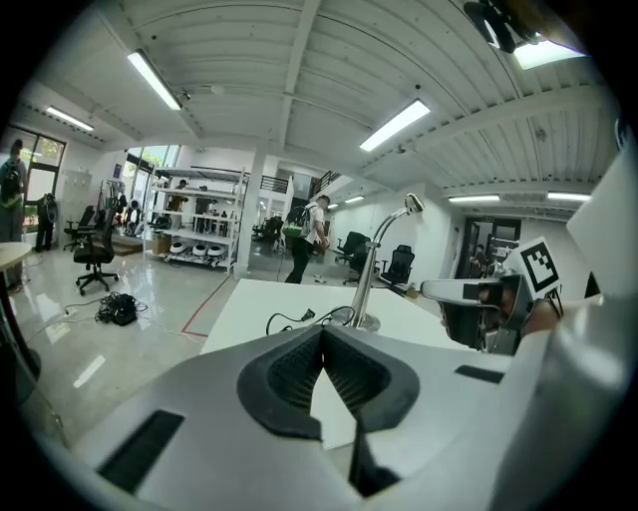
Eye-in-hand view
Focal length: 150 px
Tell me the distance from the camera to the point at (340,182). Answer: 427 cm
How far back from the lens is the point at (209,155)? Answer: 312 cm
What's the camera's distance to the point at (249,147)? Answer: 257 cm
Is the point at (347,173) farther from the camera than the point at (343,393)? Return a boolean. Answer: true
